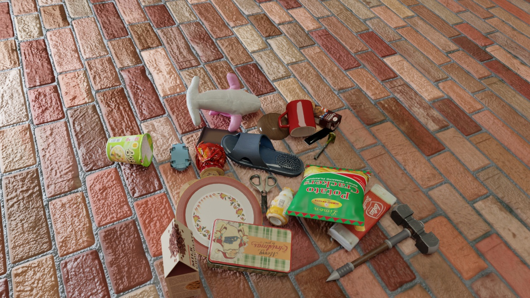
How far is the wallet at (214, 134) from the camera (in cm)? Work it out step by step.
Endpoints: (200, 133), (237, 133)
Physical span ≈ 11.6 cm
Span in the image = 237 - 200 = 37 px
Focal length ≈ 380 px
Distance = focal length * physical span / span in the image = 380 * 11.6 / 37 = 119.1 cm
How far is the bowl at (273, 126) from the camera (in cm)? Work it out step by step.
Endpoints: (257, 128), (288, 128)
Physical span ≈ 10.3 cm
Span in the image = 288 - 257 = 31 px
Distance = focal length * physical span / span in the image = 380 * 10.3 / 31 = 126.3 cm
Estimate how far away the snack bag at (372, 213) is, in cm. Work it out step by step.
Endpoints: (387, 190), (338, 242)
Physical span ≈ 19.5 cm
Span in the image = sqrt((387 - 338)^2 + (242 - 190)^2) = 71 px
Distance = focal length * physical span / span in the image = 380 * 19.5 / 71 = 104.4 cm
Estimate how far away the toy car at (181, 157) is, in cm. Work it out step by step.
Endpoints: (180, 143), (180, 171)
Physical span ≈ 8.2 cm
Span in the image = 171 - 143 = 28 px
Distance = focal length * physical span / span in the image = 380 * 8.2 / 28 = 111.3 cm
